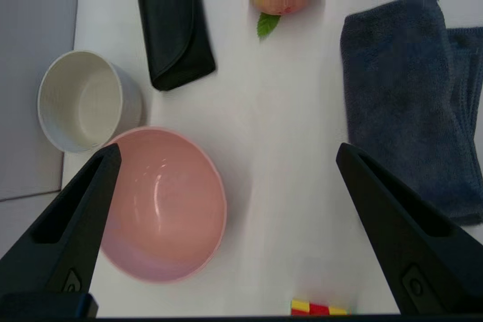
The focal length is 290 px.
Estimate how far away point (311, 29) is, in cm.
28.9
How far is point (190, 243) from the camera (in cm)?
32.2
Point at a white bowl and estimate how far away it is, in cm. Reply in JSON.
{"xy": [90, 94], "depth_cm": 38.0}
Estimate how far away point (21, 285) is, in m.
0.062
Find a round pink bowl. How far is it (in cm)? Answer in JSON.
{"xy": [167, 209], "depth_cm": 33.8}
